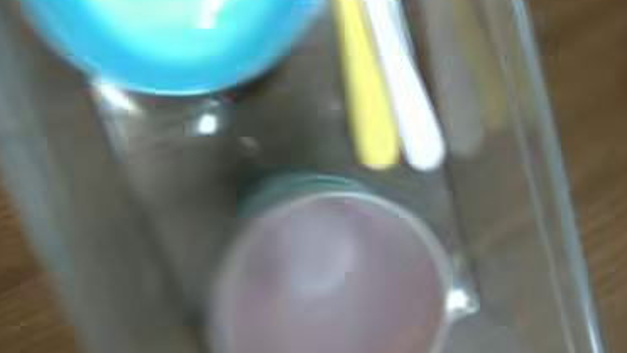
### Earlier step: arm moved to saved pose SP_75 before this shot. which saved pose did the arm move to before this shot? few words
Saved pose SP_75

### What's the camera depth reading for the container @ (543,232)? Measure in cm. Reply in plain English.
Looking through the camera, the container @ (543,232) is about 31.3cm away.

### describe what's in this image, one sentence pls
A blurry view into a clear plastic bin on a wood-grain surface, holding a blue bowl, a pinkish cup-like item, and a yellow and a white utensil handle.

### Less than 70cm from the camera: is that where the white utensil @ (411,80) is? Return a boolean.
True

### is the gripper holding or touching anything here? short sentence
No gripper is visible in the frame, and nothing is seen being held.

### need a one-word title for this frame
Tableware

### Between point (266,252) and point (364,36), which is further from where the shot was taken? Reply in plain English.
Of point (364,36) and point (266,252), the one farther from the camera is point (364,36).

